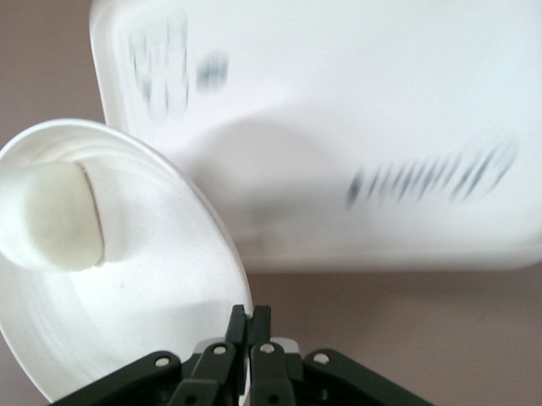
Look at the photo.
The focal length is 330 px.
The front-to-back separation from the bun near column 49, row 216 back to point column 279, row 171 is 1.8 inches.
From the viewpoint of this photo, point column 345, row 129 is 8.0 inches away.
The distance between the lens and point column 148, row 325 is 8.0 inches.
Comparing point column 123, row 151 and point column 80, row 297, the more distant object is point column 80, row 297.
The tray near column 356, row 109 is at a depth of 7.8 inches.
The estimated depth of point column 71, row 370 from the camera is 8.2 inches.
